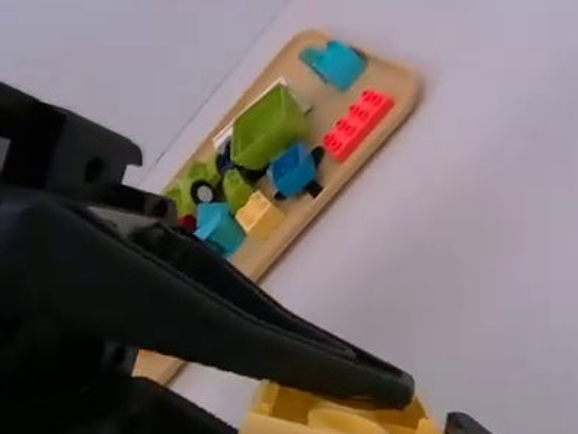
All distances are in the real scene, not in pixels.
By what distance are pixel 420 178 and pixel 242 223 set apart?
159 mm

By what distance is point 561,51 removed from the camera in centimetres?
37.3

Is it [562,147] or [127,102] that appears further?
[127,102]

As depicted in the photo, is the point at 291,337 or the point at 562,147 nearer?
the point at 291,337

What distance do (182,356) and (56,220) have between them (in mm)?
32

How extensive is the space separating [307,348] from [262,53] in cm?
67.4

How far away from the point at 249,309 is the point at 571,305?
20.5 centimetres

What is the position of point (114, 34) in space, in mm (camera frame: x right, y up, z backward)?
(-219, 228, -716)

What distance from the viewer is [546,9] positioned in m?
0.406

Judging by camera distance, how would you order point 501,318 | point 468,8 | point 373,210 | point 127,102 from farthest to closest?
point 127,102 → point 468,8 → point 373,210 → point 501,318

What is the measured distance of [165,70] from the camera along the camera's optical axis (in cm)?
75.4

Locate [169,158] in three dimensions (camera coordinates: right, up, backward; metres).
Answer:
(-0.161, 0.079, -0.771)

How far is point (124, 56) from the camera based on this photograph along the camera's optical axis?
0.730 meters

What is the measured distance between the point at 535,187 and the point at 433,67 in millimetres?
168

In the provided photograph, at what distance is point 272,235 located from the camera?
1.568 ft

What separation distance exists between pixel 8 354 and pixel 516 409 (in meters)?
0.236

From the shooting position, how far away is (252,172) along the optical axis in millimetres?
534

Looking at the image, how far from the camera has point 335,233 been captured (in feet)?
1.411

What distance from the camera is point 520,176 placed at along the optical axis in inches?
13.39

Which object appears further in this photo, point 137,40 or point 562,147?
point 137,40

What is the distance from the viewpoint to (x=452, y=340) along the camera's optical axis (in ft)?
1.019

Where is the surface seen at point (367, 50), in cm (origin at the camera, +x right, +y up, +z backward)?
(7.2, 15.2, -53.1)

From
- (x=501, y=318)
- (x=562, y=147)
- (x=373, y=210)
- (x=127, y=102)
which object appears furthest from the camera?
(x=127, y=102)
